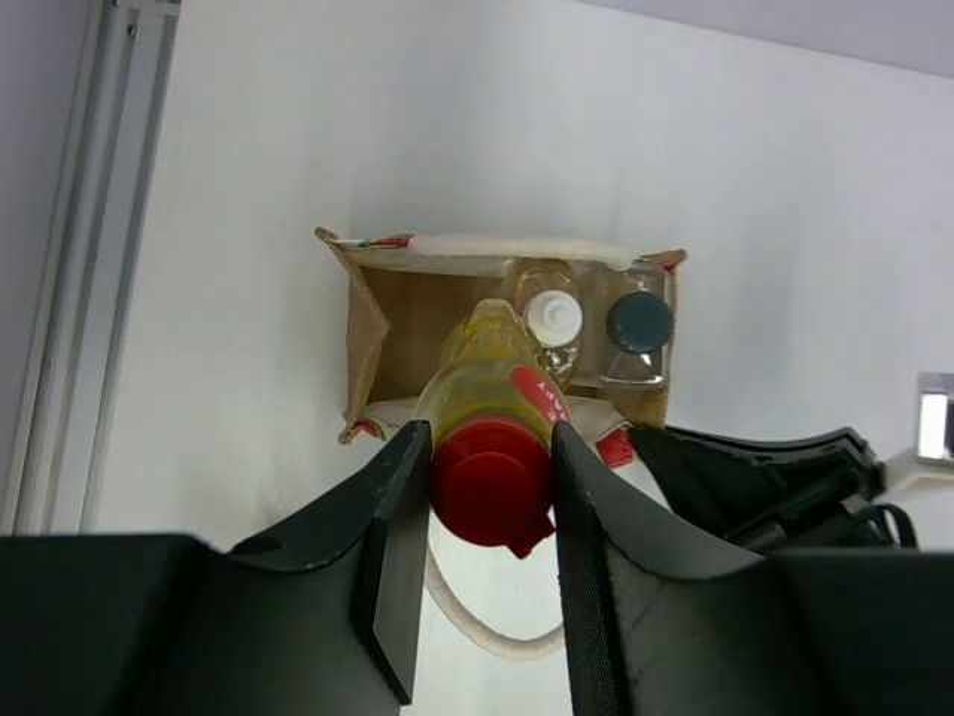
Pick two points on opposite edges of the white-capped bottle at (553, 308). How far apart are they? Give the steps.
Actual size ≈ 6.7 cm
Edges: (525, 258), (579, 355)
Apparent size = √((579 − 525)² + (355 − 258)²) = 111 px
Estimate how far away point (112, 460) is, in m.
0.467
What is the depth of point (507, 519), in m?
0.128
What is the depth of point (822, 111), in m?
0.531
